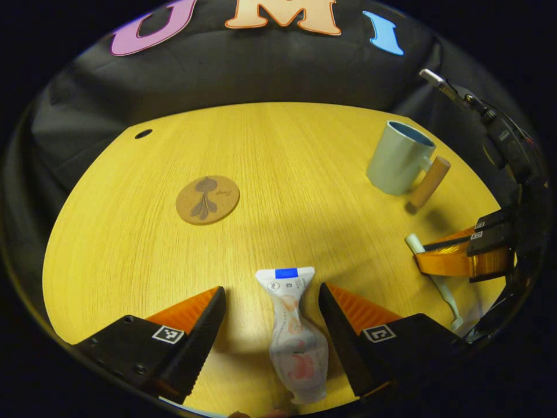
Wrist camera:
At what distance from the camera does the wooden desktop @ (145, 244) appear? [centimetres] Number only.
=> 17.4
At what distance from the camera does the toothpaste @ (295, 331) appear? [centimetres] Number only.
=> 10.7
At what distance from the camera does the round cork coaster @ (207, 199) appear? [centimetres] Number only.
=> 22.5
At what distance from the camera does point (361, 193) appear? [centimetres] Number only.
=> 23.5
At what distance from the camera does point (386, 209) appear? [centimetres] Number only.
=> 21.6
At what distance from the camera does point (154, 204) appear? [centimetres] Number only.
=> 21.8
